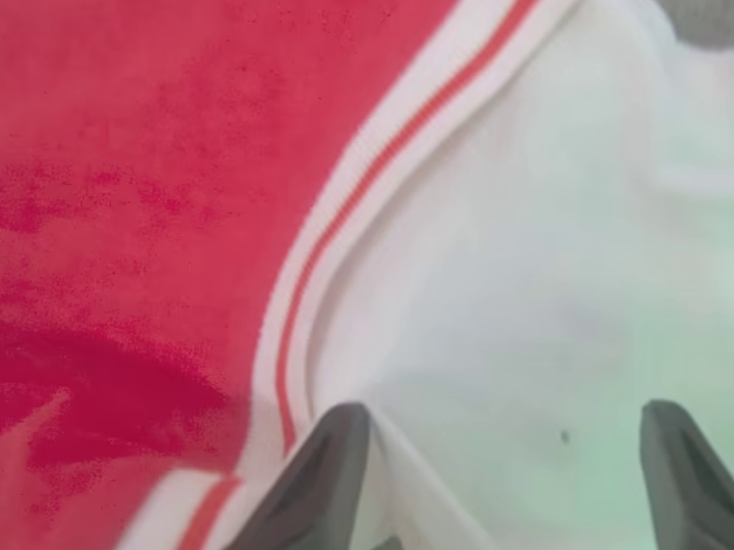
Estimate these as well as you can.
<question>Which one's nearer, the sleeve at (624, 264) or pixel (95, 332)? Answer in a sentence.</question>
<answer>Pretty sure it's the sleeve at (624, 264).</answer>
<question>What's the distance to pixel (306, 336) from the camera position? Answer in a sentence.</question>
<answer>It's about 135 mm away.</answer>
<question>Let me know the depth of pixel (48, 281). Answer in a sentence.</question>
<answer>I'd say 156 mm.</answer>
